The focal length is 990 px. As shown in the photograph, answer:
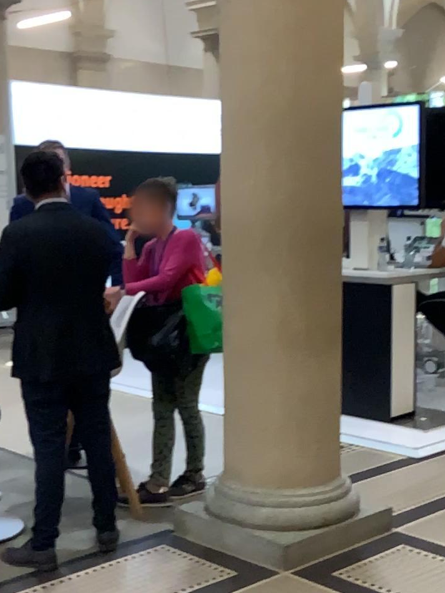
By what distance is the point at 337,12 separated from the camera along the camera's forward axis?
13.5ft

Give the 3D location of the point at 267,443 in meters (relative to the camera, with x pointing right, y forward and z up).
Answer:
(0.19, 4.21, -0.63)

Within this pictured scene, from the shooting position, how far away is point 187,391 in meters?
4.85

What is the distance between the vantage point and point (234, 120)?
4.14 m

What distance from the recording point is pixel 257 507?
4.30 meters

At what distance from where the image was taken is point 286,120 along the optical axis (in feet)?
13.2

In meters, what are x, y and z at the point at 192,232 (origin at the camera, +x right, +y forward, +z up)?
(-0.15, 4.90, 0.31)

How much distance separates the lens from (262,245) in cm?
412

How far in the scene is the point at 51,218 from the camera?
3999 mm

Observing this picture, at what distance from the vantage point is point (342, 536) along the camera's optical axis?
4313mm

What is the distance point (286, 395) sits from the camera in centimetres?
417
